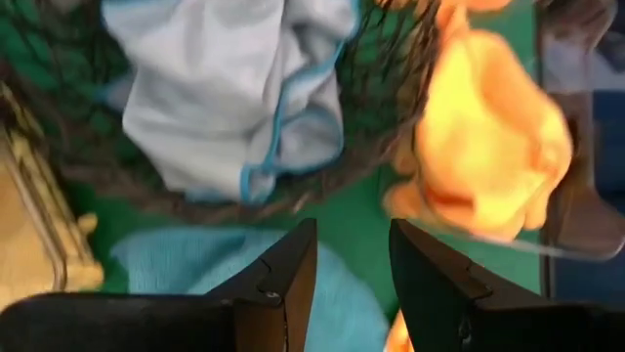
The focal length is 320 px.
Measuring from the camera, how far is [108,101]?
25.5cm

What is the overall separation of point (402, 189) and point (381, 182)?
0.159ft

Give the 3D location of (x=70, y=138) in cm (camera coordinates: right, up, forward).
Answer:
(-15.2, 2.5, 19.4)

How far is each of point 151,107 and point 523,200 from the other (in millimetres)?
233

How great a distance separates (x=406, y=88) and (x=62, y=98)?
0.26m

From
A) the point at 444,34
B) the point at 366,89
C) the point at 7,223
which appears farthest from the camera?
the point at 366,89

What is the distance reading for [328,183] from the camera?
0.20m

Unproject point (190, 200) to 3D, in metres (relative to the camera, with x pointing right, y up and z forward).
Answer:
(-0.084, -0.015, 0.213)

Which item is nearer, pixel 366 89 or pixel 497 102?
pixel 497 102

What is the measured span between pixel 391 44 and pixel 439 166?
143mm

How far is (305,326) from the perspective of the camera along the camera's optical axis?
0.08m

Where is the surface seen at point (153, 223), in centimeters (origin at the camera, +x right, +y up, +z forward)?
(-14.0, -3.9, 27.3)

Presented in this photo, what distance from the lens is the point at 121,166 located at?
20.8 centimetres

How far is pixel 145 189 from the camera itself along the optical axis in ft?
0.65

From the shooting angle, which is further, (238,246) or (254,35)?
(238,246)

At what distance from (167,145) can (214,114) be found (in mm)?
37

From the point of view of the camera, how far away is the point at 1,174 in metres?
0.21

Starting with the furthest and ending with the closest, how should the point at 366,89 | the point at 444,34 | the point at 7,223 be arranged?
the point at 366,89 → the point at 444,34 → the point at 7,223

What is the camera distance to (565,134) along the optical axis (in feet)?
0.75

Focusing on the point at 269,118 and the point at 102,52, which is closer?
the point at 269,118

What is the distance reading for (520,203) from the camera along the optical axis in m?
0.19

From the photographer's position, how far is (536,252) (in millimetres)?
337

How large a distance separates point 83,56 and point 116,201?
0.12m
